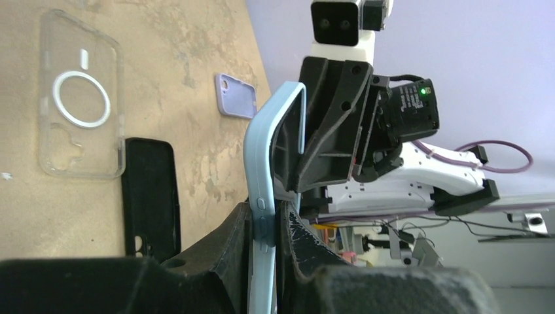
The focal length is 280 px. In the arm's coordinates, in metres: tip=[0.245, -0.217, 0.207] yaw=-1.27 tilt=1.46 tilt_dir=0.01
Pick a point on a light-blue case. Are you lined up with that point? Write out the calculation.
Light-blue case: pixel (256, 164)
Where the gripper would land if lowered straight down: (29, 232)
Gap right in the image ≈ -0.037 m (measured parallel to the ground, though from here the point appears right of the landing spot)
Gap up in the image ≈ 0.007 m
Image right, in the arm's axes = (cos(yaw), sin(yaw)) = (cos(-1.27), sin(-1.27)) = (0.296, -0.955)
Image up, in the arm's axes = (-sin(yaw), cos(yaw)) = (0.955, 0.296)
Move = gap right × image right + gap up × image up = -0.037 × (0.296, -0.955) + 0.007 × (0.955, 0.296) = (-0.004, 0.037) m
Goal = tip + move = (0.245, -0.217) + (-0.004, 0.037) = (0.241, -0.180) m
Distance to move = √((-0.004)² + 0.037²) = 0.037 m
Lined up (within 0.02 m)? 0.037 ≥ 0.02, so no
